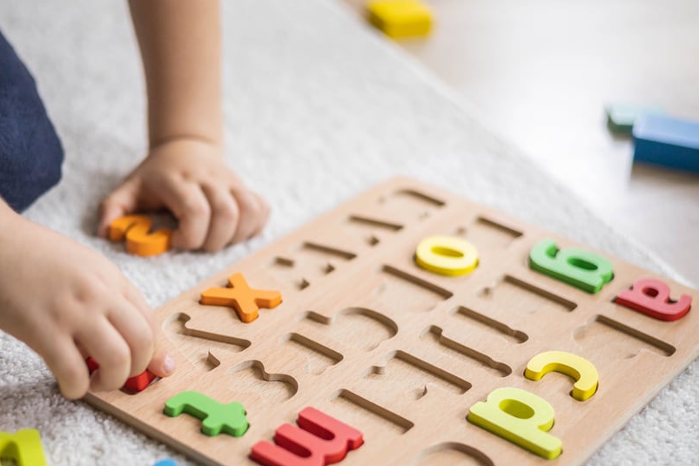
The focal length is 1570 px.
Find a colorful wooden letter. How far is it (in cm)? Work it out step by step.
Position in the image: (306, 446)
Opposite edges: (253, 461), (360, 431)
Size in the image = √((360 − 253)² + (461 − 431)²) = 111 px
Real size ≈ 4.7 cm
Distance from the camera = focal length × real size ÷ size in the image = 1570 × 4.7 ÷ 111 = 66.5 cm
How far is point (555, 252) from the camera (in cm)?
82.8
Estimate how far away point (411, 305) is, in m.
0.780
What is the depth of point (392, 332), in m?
0.760
